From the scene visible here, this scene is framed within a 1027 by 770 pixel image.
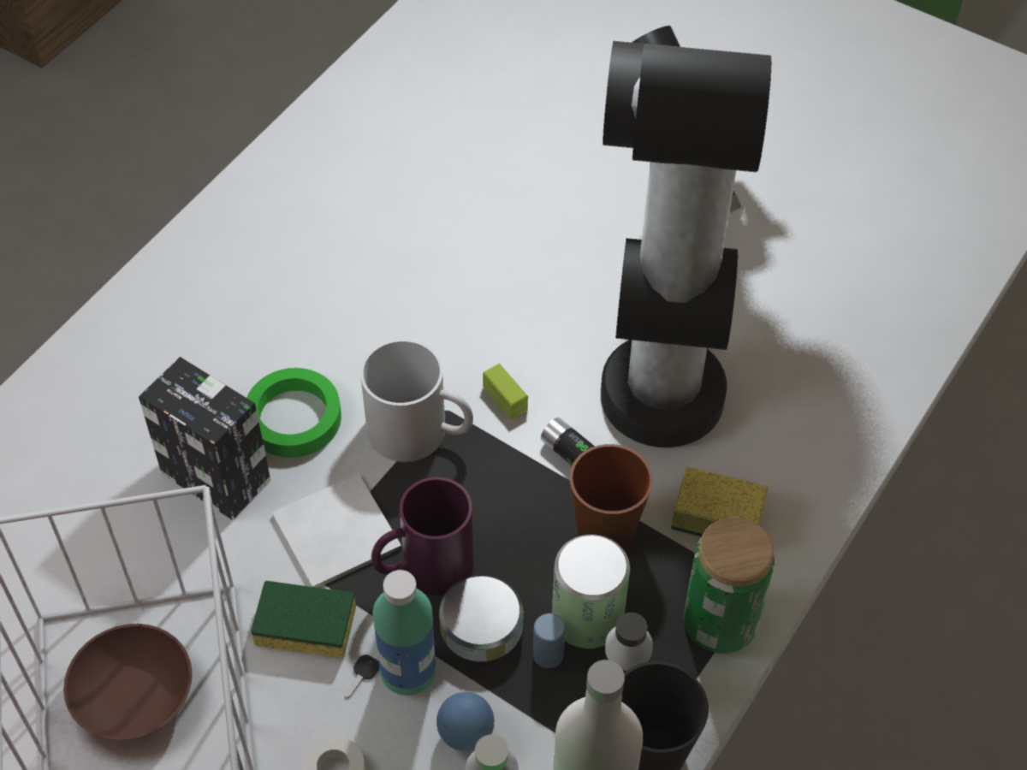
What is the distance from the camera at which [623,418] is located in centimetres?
184.1

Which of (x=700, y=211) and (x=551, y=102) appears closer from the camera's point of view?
(x=700, y=211)

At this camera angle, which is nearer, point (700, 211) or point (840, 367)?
point (700, 211)

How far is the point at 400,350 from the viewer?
71.57 inches

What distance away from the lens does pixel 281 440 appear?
1.830 meters

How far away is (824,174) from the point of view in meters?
2.100

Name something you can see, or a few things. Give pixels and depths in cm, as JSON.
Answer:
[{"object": "mug", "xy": [406, 382], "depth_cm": 186.7}]

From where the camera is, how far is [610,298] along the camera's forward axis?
1.981m

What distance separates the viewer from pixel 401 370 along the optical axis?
184.7cm

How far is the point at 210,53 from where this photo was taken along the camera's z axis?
3274 mm

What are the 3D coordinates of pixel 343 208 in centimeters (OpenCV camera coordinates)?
(-20.9, -21.7, 206.2)

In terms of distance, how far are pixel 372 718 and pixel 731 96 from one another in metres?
0.698

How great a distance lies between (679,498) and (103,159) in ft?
5.635

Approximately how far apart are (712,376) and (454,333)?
306 mm

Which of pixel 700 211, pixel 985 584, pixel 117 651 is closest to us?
pixel 700 211

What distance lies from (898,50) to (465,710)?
1130 millimetres

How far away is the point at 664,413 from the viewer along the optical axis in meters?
1.841

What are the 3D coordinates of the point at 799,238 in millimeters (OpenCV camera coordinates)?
(348, -178, 2038)
